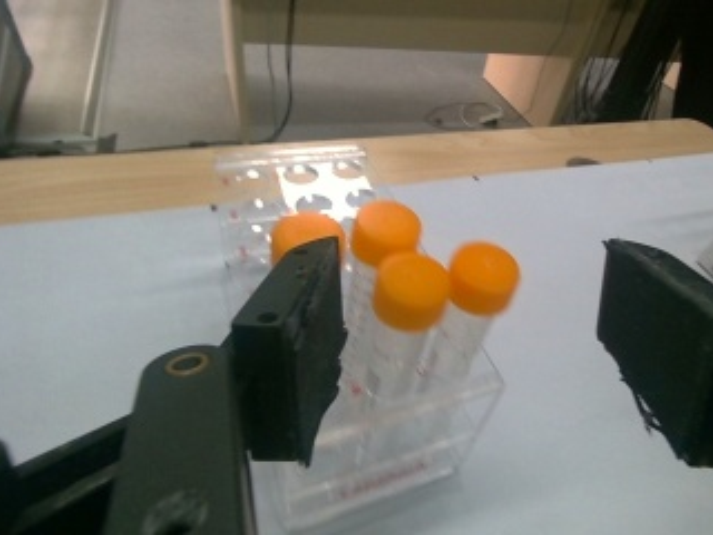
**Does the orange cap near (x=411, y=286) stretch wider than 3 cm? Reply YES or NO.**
NO.

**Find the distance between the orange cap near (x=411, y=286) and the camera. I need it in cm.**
The orange cap near (x=411, y=286) appears at a camera distance of 12.8 cm.

